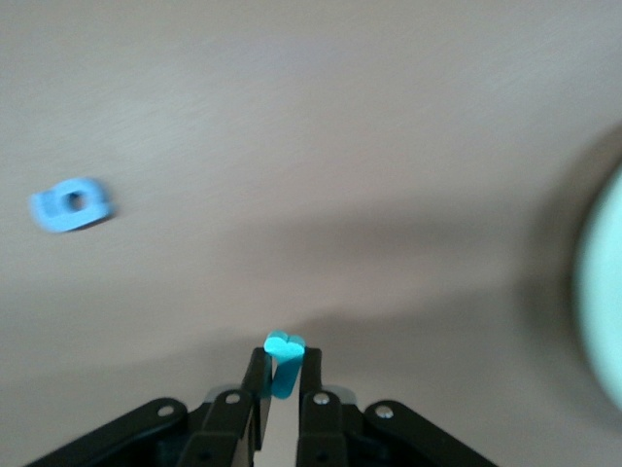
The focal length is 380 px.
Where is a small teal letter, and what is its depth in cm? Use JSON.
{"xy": [284, 362], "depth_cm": 15.0}
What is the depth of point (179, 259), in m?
0.203
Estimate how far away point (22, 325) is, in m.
0.205
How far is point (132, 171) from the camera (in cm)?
19.6
